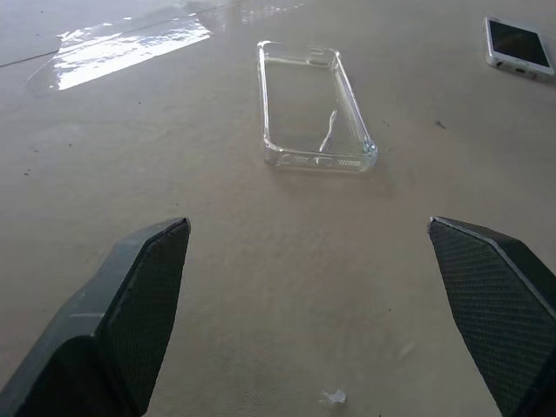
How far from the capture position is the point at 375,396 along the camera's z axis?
0.109 meters

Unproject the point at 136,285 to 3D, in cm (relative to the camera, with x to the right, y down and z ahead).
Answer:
(-2.7, 1.5, 6.6)

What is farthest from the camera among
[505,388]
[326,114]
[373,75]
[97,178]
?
[373,75]

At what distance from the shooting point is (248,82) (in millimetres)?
219

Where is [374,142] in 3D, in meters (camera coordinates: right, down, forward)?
(0.055, -0.038, 0.196)

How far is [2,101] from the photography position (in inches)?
6.93

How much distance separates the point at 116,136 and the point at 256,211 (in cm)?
8.3

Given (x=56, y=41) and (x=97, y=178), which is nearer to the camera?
(x=97, y=178)

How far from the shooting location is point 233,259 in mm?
136

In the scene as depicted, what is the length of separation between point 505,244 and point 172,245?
76 millimetres

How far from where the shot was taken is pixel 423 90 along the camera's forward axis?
24.5cm

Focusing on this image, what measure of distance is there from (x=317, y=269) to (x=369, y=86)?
0.515ft

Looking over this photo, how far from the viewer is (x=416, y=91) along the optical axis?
24.2 centimetres

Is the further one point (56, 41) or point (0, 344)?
point (56, 41)

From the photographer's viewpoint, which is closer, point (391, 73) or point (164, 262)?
point (164, 262)

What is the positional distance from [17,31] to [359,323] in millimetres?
272

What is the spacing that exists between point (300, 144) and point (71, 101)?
126 mm

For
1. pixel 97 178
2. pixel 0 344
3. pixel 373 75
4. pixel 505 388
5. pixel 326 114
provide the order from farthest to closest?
pixel 373 75, pixel 326 114, pixel 97 178, pixel 0 344, pixel 505 388

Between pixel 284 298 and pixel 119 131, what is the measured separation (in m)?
0.119

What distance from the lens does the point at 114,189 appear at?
0.487 ft

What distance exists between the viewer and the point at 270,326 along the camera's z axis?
0.395 ft

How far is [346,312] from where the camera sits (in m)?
0.126

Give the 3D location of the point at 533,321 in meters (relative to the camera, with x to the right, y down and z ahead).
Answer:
(0.046, 0.020, 0.061)
